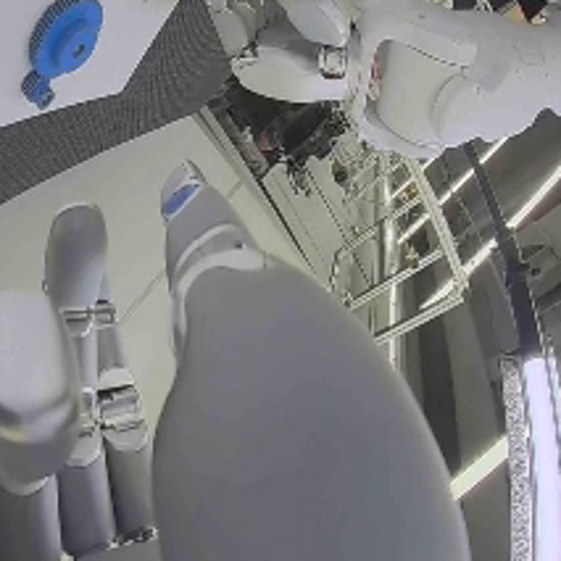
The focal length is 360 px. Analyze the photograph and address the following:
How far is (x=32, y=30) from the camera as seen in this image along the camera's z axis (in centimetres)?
18.0

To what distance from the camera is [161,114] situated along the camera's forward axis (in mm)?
588

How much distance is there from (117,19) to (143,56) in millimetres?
105

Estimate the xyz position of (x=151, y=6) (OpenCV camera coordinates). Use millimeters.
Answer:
(-107, -211, 287)

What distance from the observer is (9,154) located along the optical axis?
26.1 centimetres

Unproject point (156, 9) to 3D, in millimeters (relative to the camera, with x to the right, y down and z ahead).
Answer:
(-105, -215, 297)

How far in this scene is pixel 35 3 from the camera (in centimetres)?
16.5

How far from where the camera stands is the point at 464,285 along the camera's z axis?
3.998 feet

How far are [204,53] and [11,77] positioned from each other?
0.370 meters

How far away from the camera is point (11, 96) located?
206 mm

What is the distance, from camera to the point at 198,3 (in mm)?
363

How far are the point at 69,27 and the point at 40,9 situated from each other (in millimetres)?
25

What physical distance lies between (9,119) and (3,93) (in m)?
0.034

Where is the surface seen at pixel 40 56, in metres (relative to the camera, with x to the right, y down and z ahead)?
(-0.153, -0.130, 0.189)

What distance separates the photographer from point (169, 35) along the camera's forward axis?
1.219 feet

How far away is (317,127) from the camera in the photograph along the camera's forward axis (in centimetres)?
188.6

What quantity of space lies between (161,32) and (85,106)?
108mm
